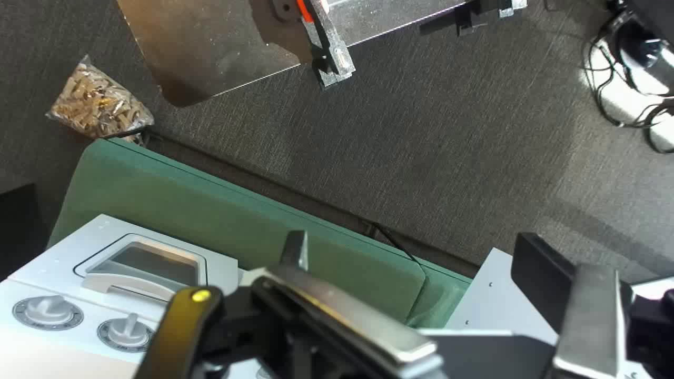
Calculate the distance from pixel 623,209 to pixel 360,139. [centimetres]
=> Roughly 99.9cm in a straight line.
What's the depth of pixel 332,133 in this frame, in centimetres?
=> Depth: 118.4cm.
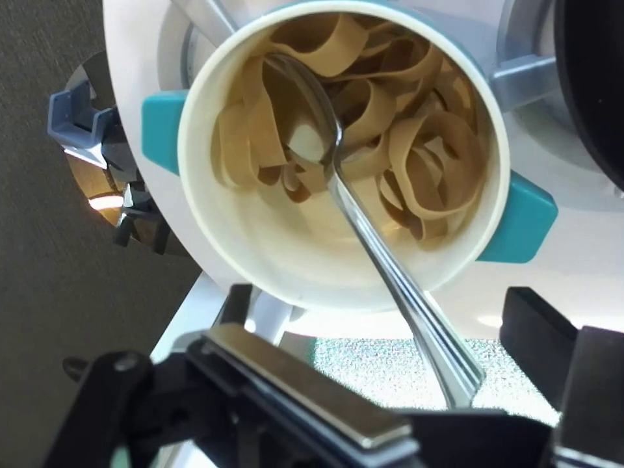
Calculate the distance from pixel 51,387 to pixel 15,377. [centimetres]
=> Roughly 17.5cm in a straight line.
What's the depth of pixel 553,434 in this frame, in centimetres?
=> Depth: 8.8cm.
